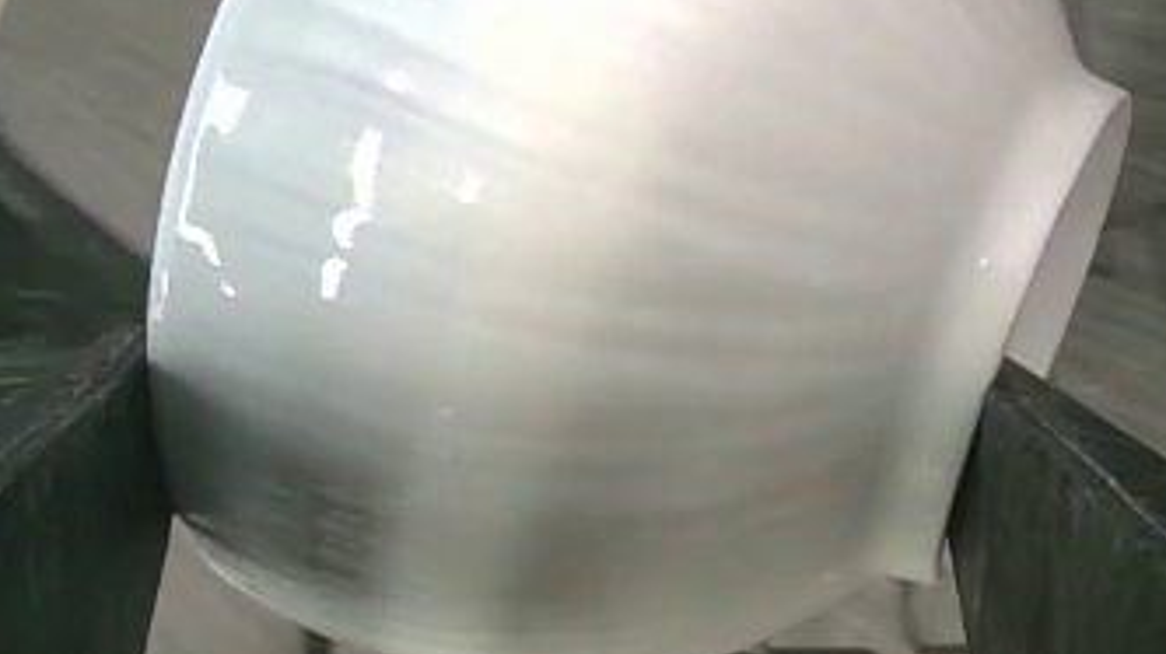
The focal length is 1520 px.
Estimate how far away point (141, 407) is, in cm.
13.4
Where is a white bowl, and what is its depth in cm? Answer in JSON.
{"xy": [656, 131], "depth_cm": 11.9}
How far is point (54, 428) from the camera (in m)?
0.116
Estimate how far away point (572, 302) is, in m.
0.119
